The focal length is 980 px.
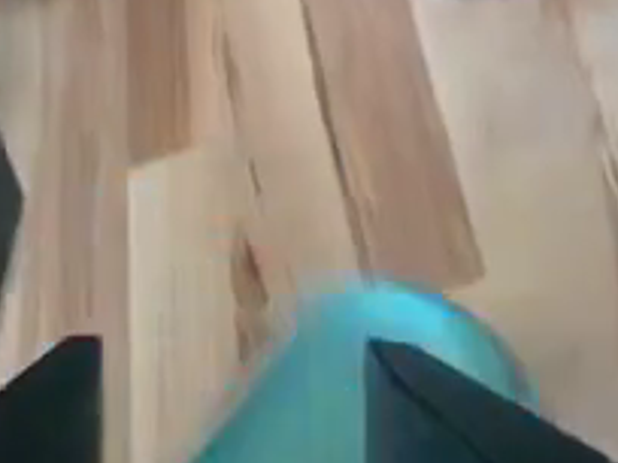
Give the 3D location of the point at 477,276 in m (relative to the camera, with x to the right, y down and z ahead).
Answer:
(0.052, 0.015, 0.328)

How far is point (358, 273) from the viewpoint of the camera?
34.6 centimetres

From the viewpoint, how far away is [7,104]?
19.22 inches

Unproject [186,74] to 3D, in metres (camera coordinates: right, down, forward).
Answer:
(-0.056, -0.071, 0.440)

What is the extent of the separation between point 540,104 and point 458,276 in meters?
0.071

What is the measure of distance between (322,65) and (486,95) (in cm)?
7.4

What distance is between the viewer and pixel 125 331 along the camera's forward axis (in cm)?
37.4

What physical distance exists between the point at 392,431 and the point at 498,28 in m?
0.307

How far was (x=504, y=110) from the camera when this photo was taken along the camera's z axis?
1.175 ft

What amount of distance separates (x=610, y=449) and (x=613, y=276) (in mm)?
54

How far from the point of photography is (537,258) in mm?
323

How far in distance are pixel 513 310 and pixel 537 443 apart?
0.238 metres

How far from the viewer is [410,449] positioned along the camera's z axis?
0.298ft

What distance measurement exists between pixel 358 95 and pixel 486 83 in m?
0.049

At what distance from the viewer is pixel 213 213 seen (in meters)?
0.389

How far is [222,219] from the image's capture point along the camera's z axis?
0.385 metres

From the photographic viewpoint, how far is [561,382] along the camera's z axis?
299mm

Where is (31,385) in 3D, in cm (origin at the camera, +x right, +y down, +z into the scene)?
(-2.5, 1.4, 8.7)
